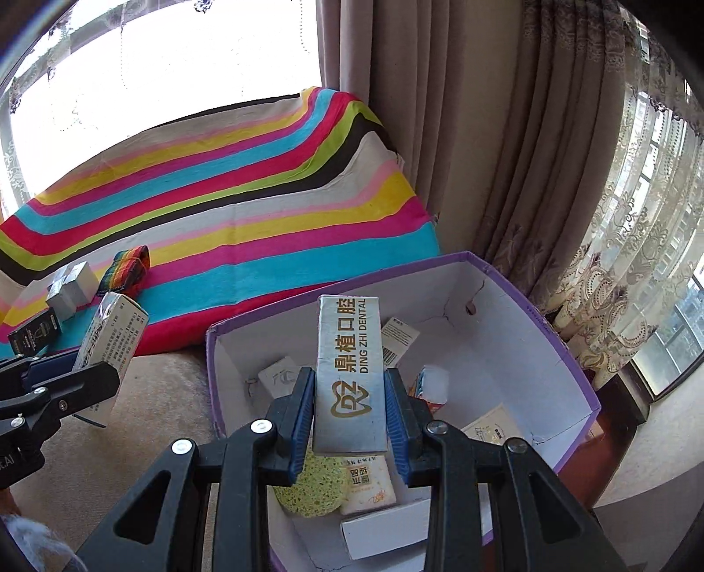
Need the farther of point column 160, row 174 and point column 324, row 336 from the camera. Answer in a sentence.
Looking at point column 160, row 174 and point column 324, row 336, the one further back is point column 160, row 174.

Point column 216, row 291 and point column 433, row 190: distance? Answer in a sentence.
The real-world distance between point column 216, row 291 and point column 433, row 190 is approximately 581 mm.

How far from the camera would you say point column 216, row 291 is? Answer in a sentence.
Measured from the camera, point column 216, row 291 is 259 mm away.

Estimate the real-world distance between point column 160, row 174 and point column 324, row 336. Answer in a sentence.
The distance from point column 160, row 174 to point column 324, row 336 is 627 mm.

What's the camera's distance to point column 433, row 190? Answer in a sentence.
As far as I can tell, point column 433, row 190 is 624 mm from the camera.

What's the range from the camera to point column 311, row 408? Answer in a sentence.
Measured from the camera, point column 311, row 408 is 104 mm away.

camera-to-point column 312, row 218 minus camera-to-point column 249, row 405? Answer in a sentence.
Subtracting the depth of point column 249, row 405 from that of point column 312, row 218 gives 96 mm.

